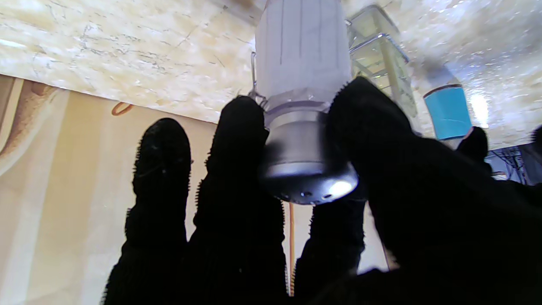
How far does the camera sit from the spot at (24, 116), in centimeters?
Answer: 22.8
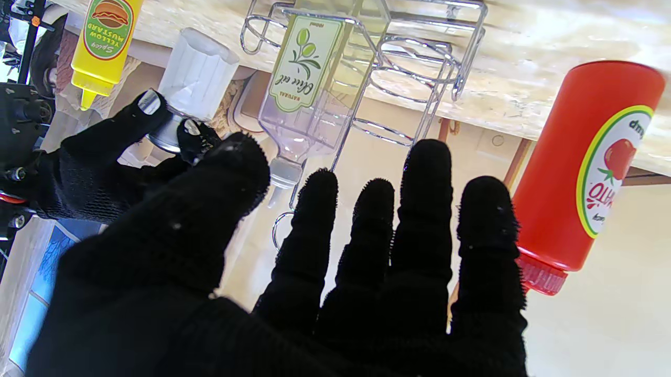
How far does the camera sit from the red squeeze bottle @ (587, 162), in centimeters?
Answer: 15.5
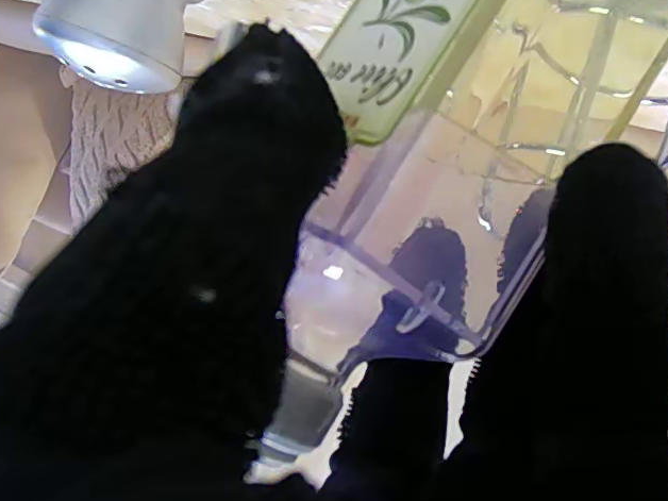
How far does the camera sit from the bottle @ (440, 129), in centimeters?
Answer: 9.8
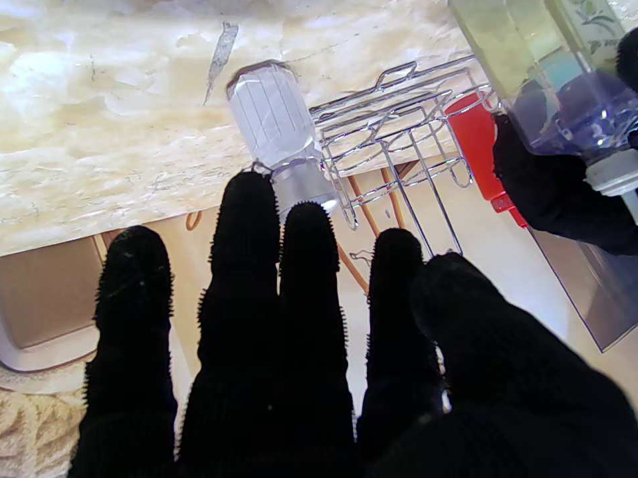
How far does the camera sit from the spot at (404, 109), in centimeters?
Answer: 36.3
